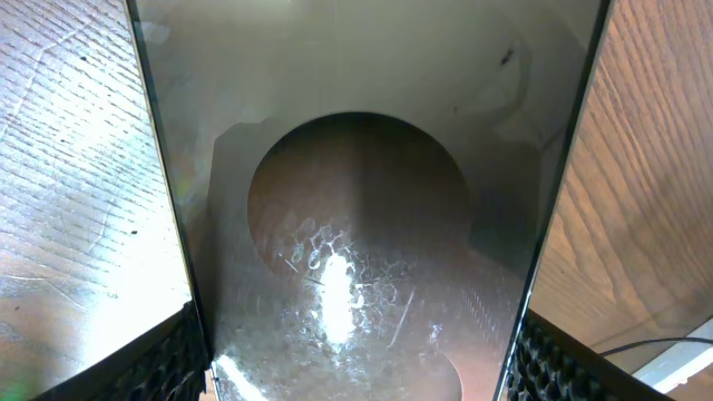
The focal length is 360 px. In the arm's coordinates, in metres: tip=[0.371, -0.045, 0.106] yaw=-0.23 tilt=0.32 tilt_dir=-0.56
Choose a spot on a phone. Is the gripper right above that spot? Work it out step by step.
Phone: pixel (364, 118)
Going straight down, the gripper lands at: (355, 328)
Error right in the image ≈ 0.001 m
Error up in the image ≈ 0.057 m
Image right, in the arm's axes = (cos(yaw), sin(yaw)) = (cos(-0.23), sin(-0.23)) = (0.974, -0.228)
Image up, in the arm's axes = (-sin(yaw), cos(yaw)) = (0.228, 0.974)
Move = error right * image right + error up * image up = 0.001 * (0.974, -0.228) + 0.057 * (0.228, 0.974) = (0.014, 0.055) m
Goal = tip + move = (0.371, -0.045) + (0.014, 0.055) = (0.385, 0.010) m
Length of the move = sqrt(0.014^2 + 0.055^2) = 0.057 m
Lined up (within 0.02 m)? 0.057 >= 0.02, so no
